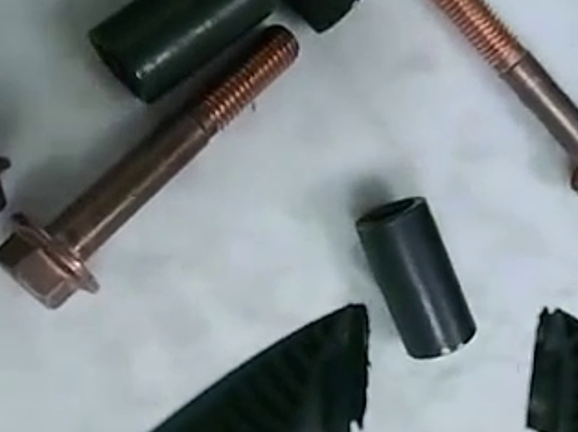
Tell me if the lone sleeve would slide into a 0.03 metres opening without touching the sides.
Yes
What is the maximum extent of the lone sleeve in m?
0.036 metres
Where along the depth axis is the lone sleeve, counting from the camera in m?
0.184 metres
